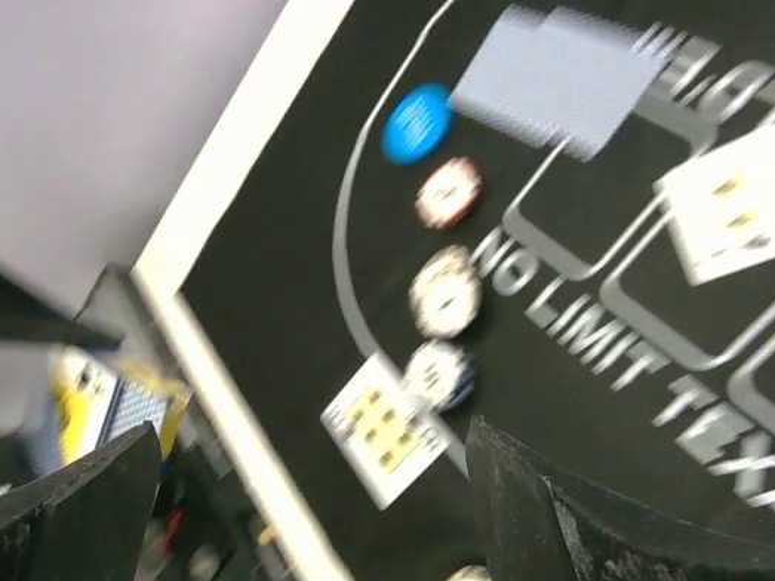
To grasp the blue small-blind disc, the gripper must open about 6.1cm.
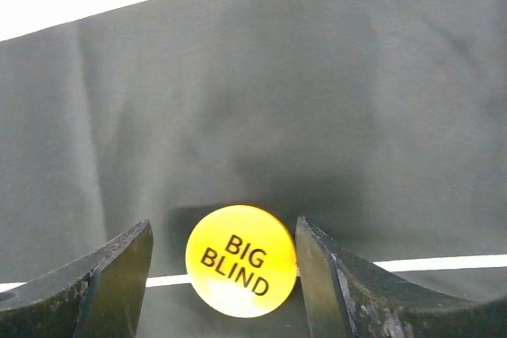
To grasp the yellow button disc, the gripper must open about 4.6cm.
